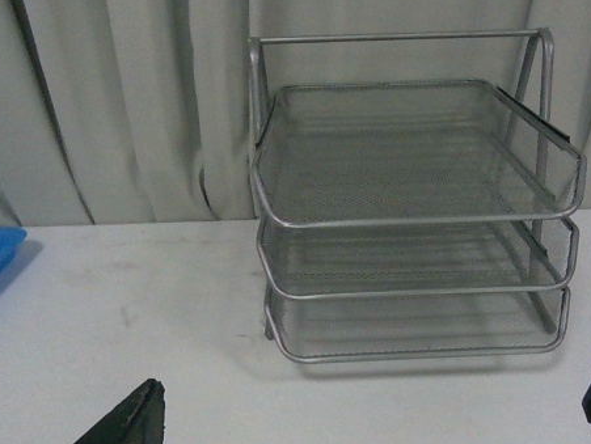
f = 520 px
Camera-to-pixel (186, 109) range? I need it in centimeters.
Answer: 68.1 centimetres
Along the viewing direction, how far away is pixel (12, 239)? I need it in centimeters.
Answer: 69.6 centimetres
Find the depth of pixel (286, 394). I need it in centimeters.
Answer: 45.3 centimetres
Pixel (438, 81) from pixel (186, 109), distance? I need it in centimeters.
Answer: 31.8 centimetres
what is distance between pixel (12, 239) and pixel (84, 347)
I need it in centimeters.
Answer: 25.4 centimetres
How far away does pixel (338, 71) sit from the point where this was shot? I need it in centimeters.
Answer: 65.9 centimetres
